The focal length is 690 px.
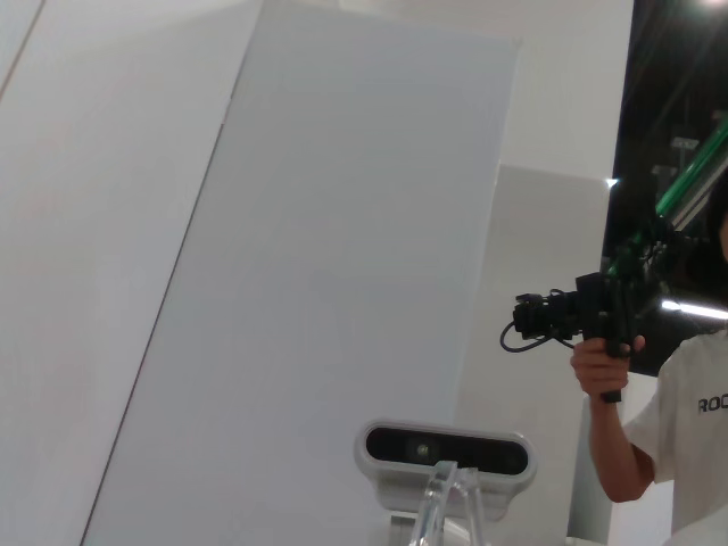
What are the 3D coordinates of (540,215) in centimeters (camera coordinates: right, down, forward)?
(59.3, -19.6, 224.1)

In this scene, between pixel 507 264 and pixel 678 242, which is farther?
pixel 507 264

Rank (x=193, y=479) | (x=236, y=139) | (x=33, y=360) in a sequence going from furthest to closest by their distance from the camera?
(x=236, y=139), (x=193, y=479), (x=33, y=360)

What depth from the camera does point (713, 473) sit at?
1066mm

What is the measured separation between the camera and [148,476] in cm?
83.3

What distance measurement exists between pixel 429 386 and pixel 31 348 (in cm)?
45.3

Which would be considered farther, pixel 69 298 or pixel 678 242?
pixel 678 242

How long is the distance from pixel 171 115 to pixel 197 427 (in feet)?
1.259

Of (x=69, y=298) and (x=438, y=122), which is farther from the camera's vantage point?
(x=438, y=122)

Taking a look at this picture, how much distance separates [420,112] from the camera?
1.015 meters

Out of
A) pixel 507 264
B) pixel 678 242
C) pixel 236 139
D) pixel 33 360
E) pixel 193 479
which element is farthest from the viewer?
pixel 507 264

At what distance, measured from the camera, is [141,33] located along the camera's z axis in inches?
29.79

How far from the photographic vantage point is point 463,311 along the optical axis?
901 mm

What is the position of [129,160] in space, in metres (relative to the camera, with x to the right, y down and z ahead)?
(-0.252, -0.128, 0.771)

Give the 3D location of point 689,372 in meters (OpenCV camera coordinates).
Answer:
(0.560, 0.162, 1.177)

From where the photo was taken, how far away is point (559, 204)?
224.5 centimetres

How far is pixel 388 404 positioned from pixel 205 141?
0.438 m

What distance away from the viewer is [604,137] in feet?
7.620

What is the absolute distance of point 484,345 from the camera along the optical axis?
207.9 centimetres

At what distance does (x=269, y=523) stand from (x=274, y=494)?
33 millimetres

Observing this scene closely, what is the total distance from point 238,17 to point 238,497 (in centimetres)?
66.9

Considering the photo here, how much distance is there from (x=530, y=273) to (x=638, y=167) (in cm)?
419.9

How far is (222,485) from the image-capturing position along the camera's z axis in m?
0.829
